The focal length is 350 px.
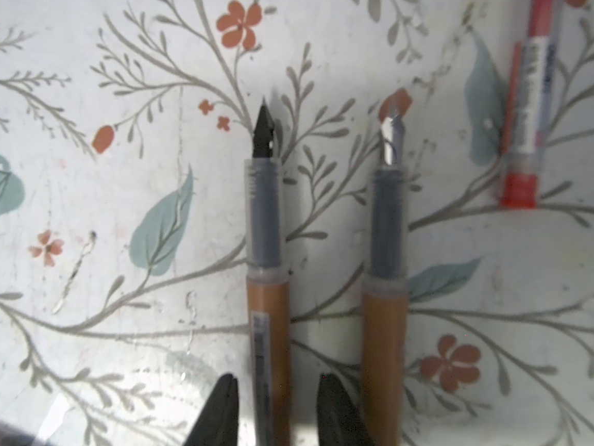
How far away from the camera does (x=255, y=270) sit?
94 mm

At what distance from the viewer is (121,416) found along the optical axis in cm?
11.3

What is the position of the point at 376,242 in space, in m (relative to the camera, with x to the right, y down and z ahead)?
(0.020, 0.004, 0.091)

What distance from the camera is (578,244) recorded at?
9.5cm

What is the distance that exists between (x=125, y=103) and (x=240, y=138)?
3.6 centimetres

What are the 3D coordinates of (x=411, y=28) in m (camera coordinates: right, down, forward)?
(0.030, -0.048, 0.090)

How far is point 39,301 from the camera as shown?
0.109 meters

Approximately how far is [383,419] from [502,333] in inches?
1.55

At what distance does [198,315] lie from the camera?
4.16 inches

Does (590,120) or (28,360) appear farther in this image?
(28,360)

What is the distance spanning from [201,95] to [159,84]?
0.51 inches

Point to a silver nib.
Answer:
(392, 144)

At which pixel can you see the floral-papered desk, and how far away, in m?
(18, 55), 0.099 m

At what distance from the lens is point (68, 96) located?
9.9cm

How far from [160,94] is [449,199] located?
0.086 m

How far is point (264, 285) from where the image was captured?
93 mm

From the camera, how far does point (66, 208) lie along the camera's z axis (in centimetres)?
10.4
